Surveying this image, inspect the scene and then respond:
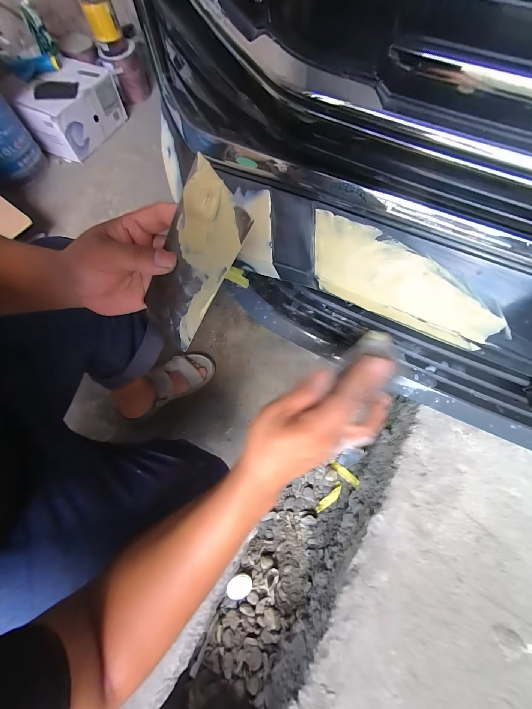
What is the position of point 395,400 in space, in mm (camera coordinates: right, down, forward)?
(416, 146, 867)

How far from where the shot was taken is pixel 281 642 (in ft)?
2.166

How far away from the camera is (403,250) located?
0.223 meters

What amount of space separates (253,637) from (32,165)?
168.4cm

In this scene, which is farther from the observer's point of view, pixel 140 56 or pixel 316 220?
pixel 140 56

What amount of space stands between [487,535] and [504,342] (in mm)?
620

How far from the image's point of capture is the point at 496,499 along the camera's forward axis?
0.621 metres

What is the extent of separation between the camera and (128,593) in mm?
236

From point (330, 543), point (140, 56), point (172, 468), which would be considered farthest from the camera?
point (140, 56)

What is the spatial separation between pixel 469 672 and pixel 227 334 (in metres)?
0.871

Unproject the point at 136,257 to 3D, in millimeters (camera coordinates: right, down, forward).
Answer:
(-107, -80, 222)

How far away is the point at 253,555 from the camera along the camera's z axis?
0.744 m

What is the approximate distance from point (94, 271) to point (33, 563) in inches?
13.09

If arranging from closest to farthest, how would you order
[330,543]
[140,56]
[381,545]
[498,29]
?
1. [498,29]
2. [381,545]
3. [330,543]
4. [140,56]

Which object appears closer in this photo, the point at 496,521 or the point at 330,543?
the point at 496,521

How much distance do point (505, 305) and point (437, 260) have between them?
6.2cm

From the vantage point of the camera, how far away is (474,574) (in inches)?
22.13

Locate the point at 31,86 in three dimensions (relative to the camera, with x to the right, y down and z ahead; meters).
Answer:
(-0.879, -1.004, 1.012)

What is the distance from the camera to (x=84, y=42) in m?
1.097

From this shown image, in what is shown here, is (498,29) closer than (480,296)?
Yes

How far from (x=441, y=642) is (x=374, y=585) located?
5.65 inches

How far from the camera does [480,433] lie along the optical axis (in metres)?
0.682

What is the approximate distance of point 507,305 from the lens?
0.694 ft
